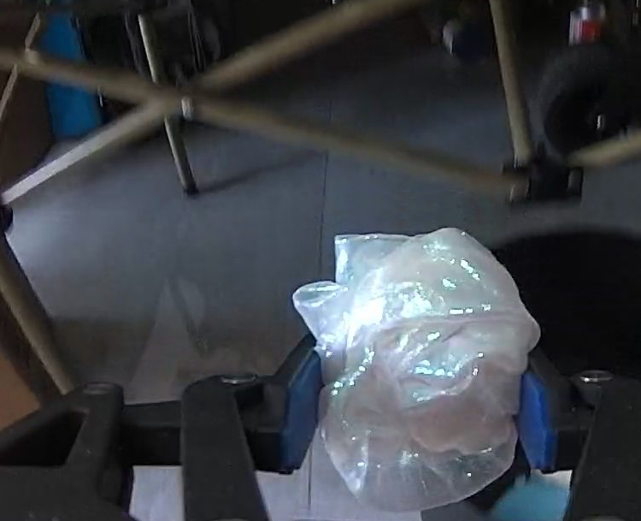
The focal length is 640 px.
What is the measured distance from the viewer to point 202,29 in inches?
31.85

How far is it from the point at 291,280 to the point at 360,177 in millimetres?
214

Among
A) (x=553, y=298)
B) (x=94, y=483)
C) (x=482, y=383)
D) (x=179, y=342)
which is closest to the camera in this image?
(x=94, y=483)

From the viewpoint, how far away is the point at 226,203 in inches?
36.00

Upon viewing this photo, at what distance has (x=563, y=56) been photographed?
2.648ft

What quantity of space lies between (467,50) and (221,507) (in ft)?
3.824

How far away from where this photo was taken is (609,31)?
31.00 inches

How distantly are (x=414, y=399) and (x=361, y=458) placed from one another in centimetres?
2.0

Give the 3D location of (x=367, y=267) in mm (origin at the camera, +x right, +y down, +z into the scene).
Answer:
(10, 2, 141)

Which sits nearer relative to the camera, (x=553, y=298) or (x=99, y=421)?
(x=99, y=421)

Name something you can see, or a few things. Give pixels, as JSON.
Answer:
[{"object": "crumpled clear plastic bag", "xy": [420, 358]}]

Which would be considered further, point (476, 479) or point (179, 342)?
point (179, 342)

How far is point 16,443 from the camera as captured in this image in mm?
84

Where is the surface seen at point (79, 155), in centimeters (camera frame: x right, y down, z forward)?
(-15.8, -6.4, 39.1)

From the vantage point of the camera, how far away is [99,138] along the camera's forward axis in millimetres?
382

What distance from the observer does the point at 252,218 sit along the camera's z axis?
88.0 centimetres

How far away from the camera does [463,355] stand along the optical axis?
0.123 metres

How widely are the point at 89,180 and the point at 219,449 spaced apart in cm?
100.6
